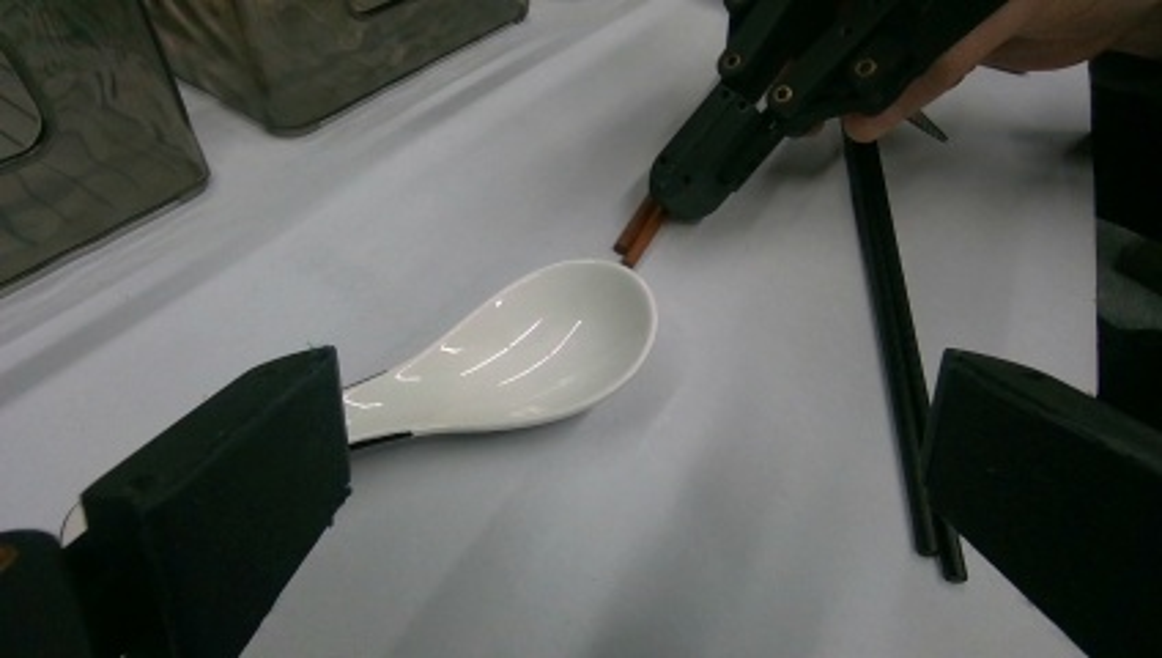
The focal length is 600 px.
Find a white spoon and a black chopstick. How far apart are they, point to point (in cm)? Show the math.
White spoon: pixel (546, 349), depth ~ 15.4 cm
Black chopstick: pixel (933, 535), depth ~ 14.5 cm
Gap in the image plane ~ 10.6 cm
Depth gap = 15.4 - 14.5 = 0.9 cm
Distance = sqrt(gap in the image plane**2 + depth gap**2) = sqrt(10.6**2 + 0.9**2) = 10.6 cm
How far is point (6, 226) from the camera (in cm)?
14.5
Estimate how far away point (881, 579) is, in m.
0.14
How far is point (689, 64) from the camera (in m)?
0.29
